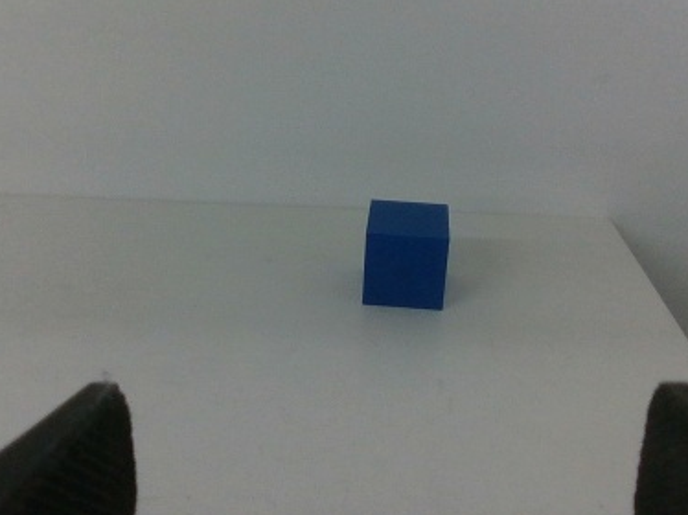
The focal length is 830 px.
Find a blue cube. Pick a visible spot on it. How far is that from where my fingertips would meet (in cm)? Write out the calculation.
Where the fingertips would meet: at (383, 452), depth ≈ 11.9 cm
Blue cube: at (407, 236), depth ≈ 49.1 cm
Forward = object depth - fingertip depth = 49.1 - 11.9 = 37.2 cm
Right of the fingertips ≈ 3.7 cm
Down from the fingertips ≈ -2.8 cm
Total distance = sqrt(forward^2 + right^2 + down^2) = sqrt(37.2^2 + 3.7^2 + (-2.8)^2) = 37.5 cm
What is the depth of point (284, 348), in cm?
47.3
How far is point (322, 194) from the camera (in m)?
0.652
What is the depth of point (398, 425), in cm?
41.3
